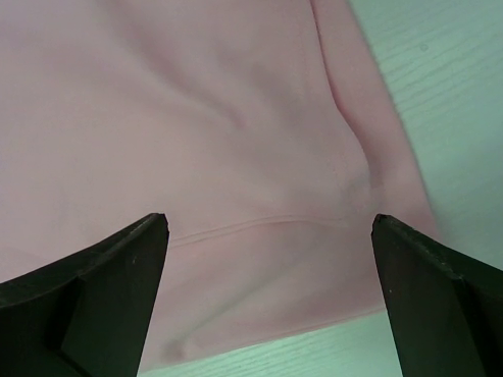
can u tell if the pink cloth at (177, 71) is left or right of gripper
left
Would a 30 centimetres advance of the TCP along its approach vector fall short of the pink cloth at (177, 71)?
no
